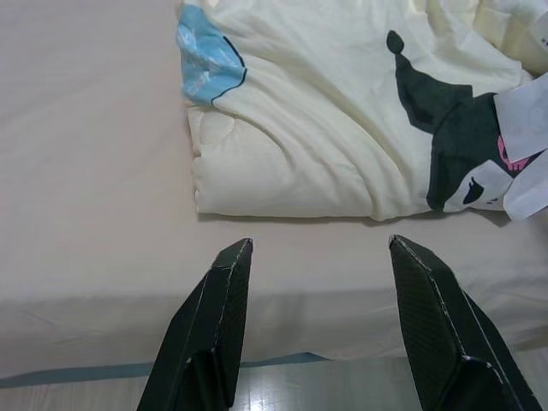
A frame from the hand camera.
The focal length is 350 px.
What distance separates pixel x=451, y=329 from the camera? Round it.
=> 0.07 meters
Depth of pixel x=150, y=121 from the viewer? Round it.
=> 0.36 meters
Range to pixel x=189, y=42? Round it.
=> 0.28 meters
If I'm looking through this camera, how far away is pixel x=503, y=39? Round it.
=> 0.30 meters
